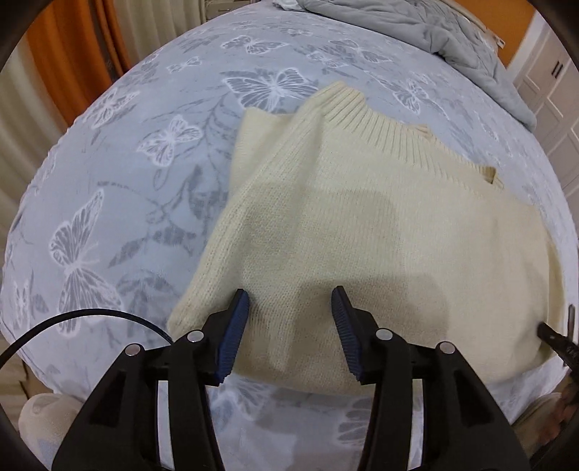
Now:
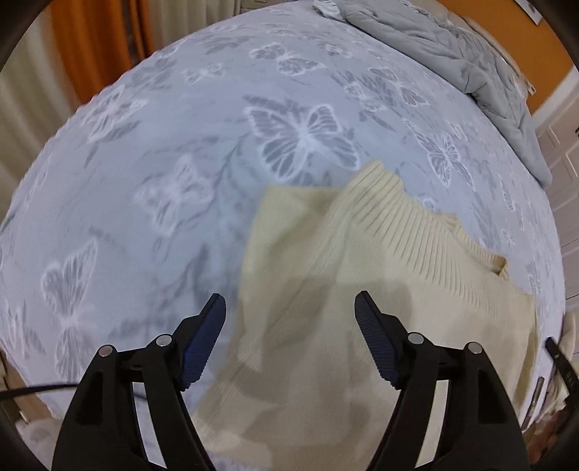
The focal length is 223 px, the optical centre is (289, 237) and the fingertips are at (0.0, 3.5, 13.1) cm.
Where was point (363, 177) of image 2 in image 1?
[325, 90]
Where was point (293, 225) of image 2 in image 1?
[270, 130]
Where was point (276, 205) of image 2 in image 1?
[253, 123]
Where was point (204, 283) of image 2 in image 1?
[198, 193]
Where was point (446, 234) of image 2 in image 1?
[421, 138]
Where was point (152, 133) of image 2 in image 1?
[147, 109]
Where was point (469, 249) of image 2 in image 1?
[452, 158]
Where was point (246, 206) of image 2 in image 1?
[230, 135]
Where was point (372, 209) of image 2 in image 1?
[339, 112]
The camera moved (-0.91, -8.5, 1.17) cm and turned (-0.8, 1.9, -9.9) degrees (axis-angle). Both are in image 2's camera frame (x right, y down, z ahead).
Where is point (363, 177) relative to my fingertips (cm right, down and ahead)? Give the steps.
In image 1: (325, 90)
Lens distortion: too large to triangulate
Depth: about 17.1 cm
Right of the camera: about 6.1 cm
Down from the camera: about -4.8 cm
Offset = (right, down, depth) - fingertips = (6.1, -4.8, 17.1) - (0.0, 3.5, 13.1) = (6.1, -8.3, 4.0) cm
Between the fingers? no
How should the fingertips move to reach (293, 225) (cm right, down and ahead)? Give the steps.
In image 1: (270, 130)
Lens distortion: too large to triangulate
Depth: about 16.0 cm
Right of the camera = (x - centre x) * depth / focal length = (293 - 289) * 16.0 / 223 = 0.3 cm
Down from the camera = (y - centre y) * depth / focal length = (225 - 237) * 16.0 / 223 = -0.9 cm
Offset = (right, down, depth) - fingertips = (0.3, -0.9, 16.0) - (0.0, 3.5, 13.1) = (0.3, -4.4, 2.9) cm
Between the fingers? no
